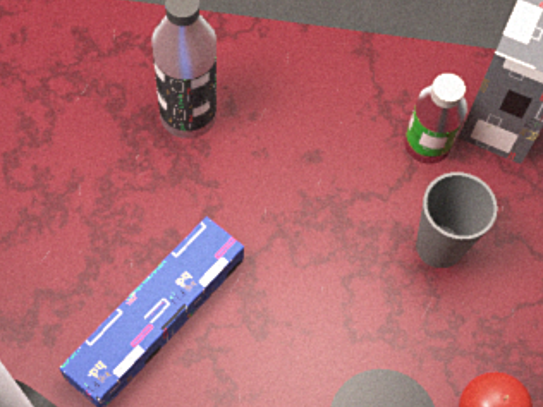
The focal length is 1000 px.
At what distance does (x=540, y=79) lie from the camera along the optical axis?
92.8 cm

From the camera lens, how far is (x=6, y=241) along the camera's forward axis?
38.84 inches

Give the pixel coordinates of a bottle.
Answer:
(186, 67)

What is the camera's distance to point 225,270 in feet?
3.140

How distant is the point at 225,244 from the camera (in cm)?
95.5

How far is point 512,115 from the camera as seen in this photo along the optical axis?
99.0 centimetres

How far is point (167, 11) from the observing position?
89.3 centimetres

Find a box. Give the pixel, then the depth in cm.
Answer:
[528, 71], 92.6 cm

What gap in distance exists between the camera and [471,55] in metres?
1.110

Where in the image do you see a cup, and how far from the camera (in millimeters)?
(456,215), 990 millimeters

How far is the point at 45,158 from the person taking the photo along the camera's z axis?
3.376ft
